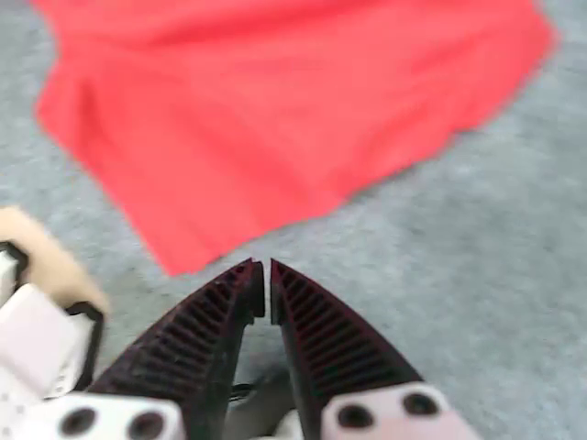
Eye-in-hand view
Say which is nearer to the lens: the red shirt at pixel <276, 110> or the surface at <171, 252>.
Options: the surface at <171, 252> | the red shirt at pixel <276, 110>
the red shirt at pixel <276, 110>
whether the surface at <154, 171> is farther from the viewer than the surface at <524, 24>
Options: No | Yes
Yes
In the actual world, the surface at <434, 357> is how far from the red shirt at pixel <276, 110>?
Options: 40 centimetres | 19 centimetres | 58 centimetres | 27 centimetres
19 centimetres
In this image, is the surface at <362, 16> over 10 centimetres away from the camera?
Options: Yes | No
Yes
